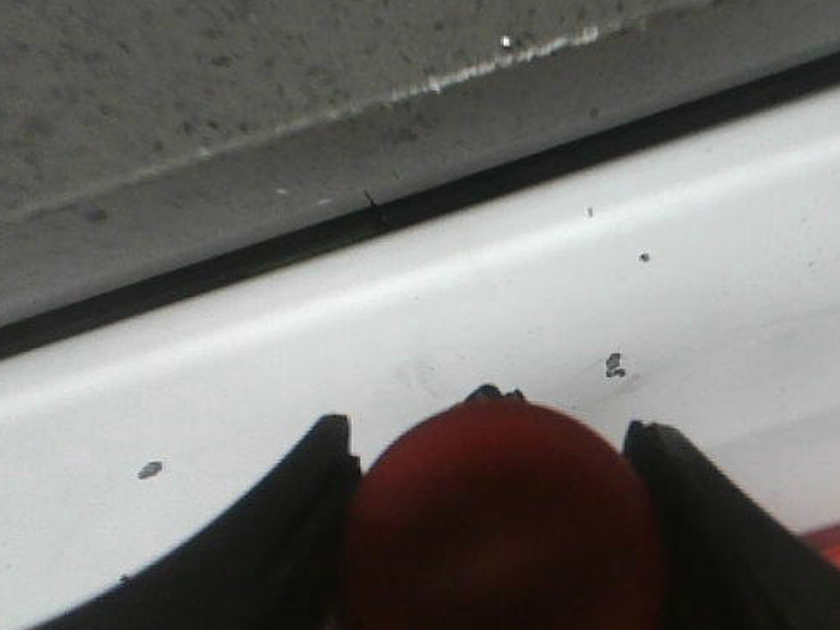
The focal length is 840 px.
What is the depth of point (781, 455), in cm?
24.4
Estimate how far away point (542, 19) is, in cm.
17.8
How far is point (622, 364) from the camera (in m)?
0.256
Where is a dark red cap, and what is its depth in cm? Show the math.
Pixel: (504, 560)
Edge pixels: (342, 564), (661, 564)
Apparent span = 661 - 342 = 319 px
Physical span ≈ 3.7 cm
Distance from the camera = focal length * physical span / apparent span = 840 * 3.7 / 319 = 9.7 cm
